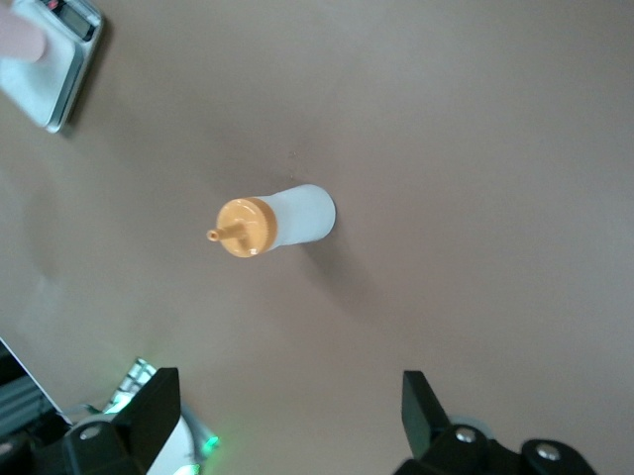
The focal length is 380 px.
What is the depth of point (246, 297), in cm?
54.2
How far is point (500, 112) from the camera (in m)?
0.39
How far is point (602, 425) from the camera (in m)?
0.40
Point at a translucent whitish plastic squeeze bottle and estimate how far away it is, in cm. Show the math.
Position in the image: (298, 215)
Opposite edges: (265, 196), (276, 246)
Span in pixels = √((276 − 265)² + (246 − 196)²) = 51 px
True span ≈ 4.8 cm
Distance = focal length × true span / span in pixels = 380 × 4.8 / 51 = 35.8 cm
